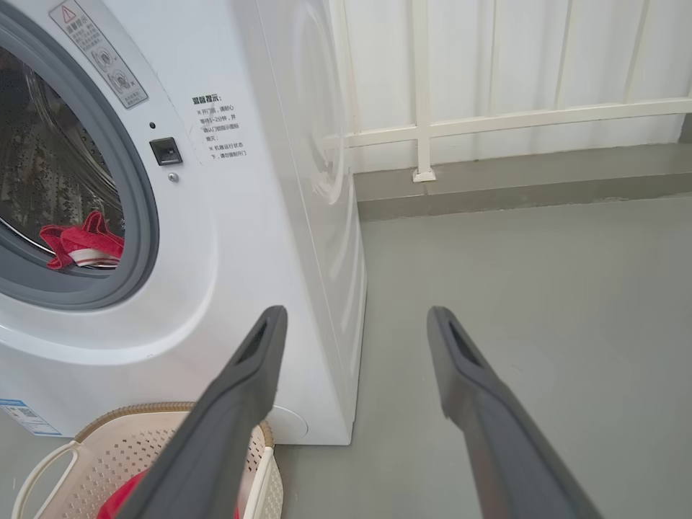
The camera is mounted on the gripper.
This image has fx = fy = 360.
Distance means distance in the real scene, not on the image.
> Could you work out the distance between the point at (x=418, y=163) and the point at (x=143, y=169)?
1090 millimeters
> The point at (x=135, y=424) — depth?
508 millimeters
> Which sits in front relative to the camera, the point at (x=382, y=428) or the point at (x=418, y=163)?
the point at (x=382, y=428)
